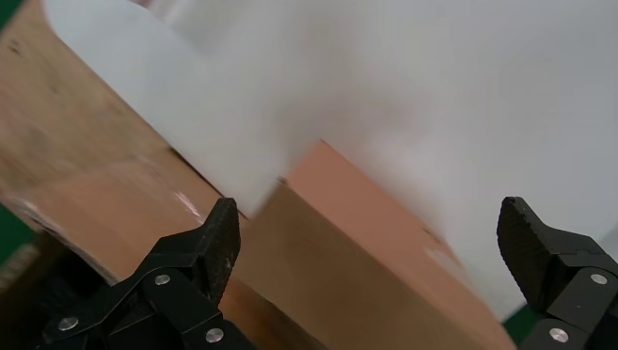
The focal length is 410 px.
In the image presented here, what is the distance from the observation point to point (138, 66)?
0.388 m

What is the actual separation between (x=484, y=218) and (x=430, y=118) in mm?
128

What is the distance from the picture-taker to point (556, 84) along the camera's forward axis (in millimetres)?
404

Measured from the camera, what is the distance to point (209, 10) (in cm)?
38.0

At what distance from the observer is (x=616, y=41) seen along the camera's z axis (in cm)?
39.3

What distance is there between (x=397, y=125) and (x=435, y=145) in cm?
4.6

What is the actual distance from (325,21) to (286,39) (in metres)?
0.041

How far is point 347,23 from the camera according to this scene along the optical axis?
1.281ft

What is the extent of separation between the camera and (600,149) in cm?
41.3

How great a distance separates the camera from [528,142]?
0.416 m

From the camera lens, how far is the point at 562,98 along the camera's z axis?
1.333 feet

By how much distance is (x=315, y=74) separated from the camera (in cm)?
39.9

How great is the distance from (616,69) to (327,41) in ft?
0.972

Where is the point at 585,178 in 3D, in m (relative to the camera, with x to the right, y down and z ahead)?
(0.297, 0.003, 0.419)

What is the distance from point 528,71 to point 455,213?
0.162 meters

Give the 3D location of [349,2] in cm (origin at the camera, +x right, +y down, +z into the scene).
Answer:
(3.9, -16.2, 38.6)

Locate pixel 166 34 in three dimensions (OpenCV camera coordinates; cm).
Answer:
(-12.8, -12.7, 38.2)

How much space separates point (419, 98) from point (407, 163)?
0.221 ft
